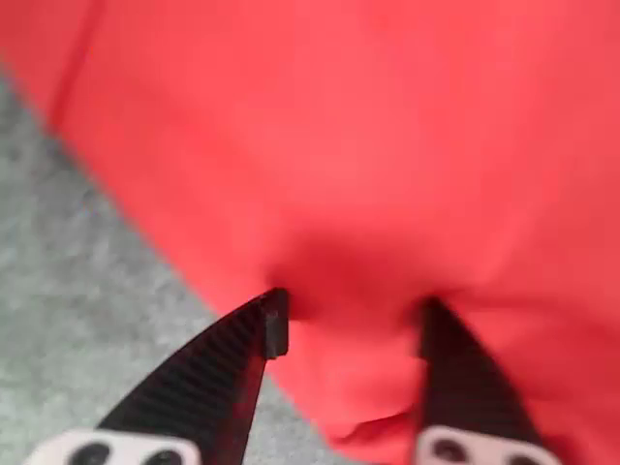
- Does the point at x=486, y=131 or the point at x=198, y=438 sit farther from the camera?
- the point at x=486, y=131
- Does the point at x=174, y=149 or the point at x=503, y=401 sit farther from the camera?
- the point at x=174, y=149
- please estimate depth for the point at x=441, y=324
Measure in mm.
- ~112 mm
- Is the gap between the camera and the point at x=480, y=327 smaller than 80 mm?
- no
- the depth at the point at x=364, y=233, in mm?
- ~119 mm
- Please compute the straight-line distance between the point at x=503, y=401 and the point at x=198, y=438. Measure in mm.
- ~58 mm
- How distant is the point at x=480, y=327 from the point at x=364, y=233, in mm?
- ~47 mm
